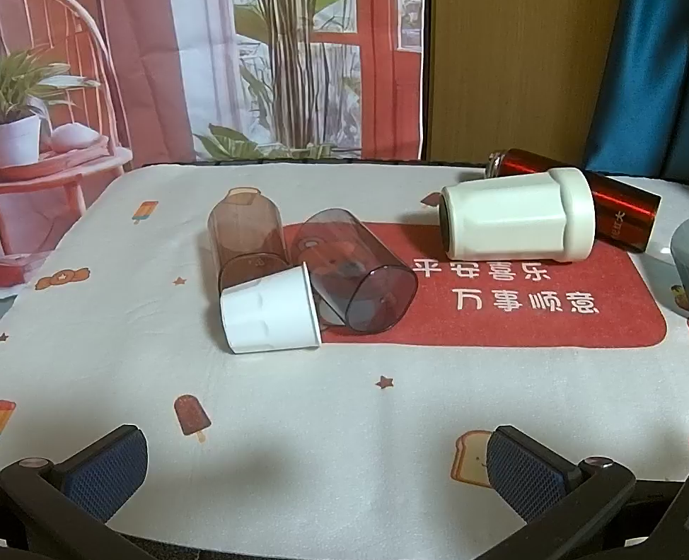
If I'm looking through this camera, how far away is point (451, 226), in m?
roughly 0.457m
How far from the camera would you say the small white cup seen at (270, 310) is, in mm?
roughly 370mm
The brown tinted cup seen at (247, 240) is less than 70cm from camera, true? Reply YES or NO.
YES
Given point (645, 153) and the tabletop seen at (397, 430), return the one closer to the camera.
the tabletop seen at (397, 430)
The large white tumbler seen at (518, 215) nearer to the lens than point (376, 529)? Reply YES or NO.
NO
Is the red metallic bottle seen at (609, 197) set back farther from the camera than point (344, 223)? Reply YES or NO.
YES
